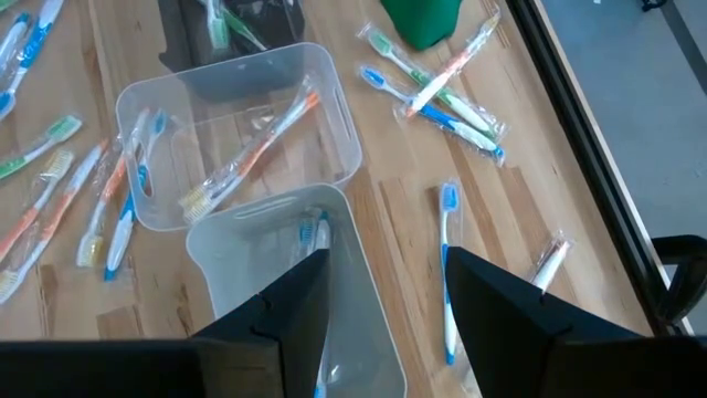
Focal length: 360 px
How far into the scene is the green toothbrush located at x=60, y=132, counting from the camera? Measure in millimeters.
Answer:
The camera is 377 mm from the green toothbrush located at x=60, y=132.
Should the TCP slide left or right to align with the green toothbrush located at x=60, y=132?
Answer:
From what I can see, left.
